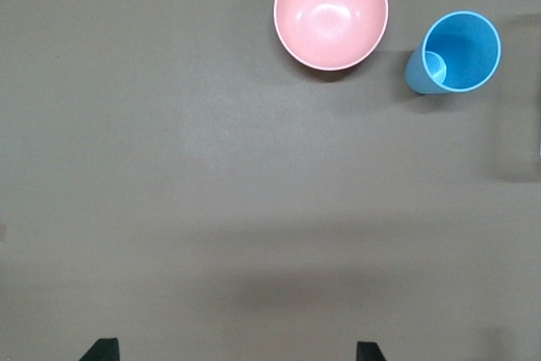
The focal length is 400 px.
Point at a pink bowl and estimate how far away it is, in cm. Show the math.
Pixel: (331, 1)
Opposite edges: (274, 11), (387, 11)
Apparent span = 387 - 274 = 113 px
Real span ~ 13.4 cm
Depth = focal length * real span / apparent span = 400 * 13.4 / 113 = 47.4 cm
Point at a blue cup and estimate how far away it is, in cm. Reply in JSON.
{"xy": [456, 58], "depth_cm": 50.2}
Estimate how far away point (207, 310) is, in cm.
57.5
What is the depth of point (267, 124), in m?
0.54
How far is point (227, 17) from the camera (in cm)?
53.0
